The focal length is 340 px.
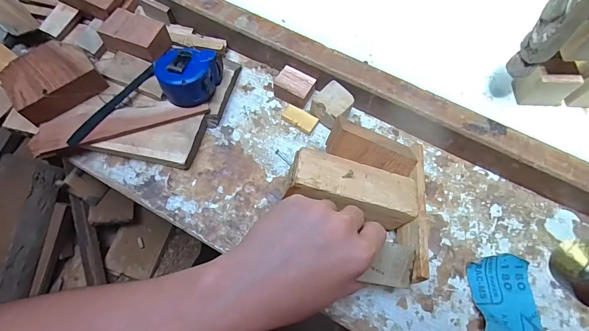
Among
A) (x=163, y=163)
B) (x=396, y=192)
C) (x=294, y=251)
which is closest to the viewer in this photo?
(x=294, y=251)

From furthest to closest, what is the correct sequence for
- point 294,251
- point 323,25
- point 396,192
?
point 323,25, point 396,192, point 294,251

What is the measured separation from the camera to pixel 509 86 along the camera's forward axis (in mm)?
456

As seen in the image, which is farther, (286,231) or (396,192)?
(396,192)

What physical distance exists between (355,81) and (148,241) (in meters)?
0.892

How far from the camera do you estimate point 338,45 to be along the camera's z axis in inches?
18.74

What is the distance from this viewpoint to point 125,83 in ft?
1.300

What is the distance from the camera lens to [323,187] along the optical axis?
314 mm

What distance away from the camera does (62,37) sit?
16.99 inches

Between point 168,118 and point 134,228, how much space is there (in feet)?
2.465

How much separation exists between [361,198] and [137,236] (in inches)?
35.61

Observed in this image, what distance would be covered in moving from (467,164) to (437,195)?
2.33 inches

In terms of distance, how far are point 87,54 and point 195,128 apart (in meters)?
0.167

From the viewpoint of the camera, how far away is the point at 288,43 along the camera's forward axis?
0.410m

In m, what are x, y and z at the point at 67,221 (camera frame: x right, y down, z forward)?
(-0.658, 0.163, 0.984)

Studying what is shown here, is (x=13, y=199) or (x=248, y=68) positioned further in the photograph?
(x=13, y=199)

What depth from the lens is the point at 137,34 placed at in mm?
400

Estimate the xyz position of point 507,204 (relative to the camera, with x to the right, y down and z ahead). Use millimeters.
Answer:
(244, 45, 388)

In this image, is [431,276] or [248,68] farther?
[248,68]

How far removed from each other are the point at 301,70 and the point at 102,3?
252mm

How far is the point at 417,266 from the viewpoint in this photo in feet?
1.012

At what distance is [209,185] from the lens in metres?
0.388

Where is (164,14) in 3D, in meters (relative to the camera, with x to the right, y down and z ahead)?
(-0.177, -0.205, 0.459)
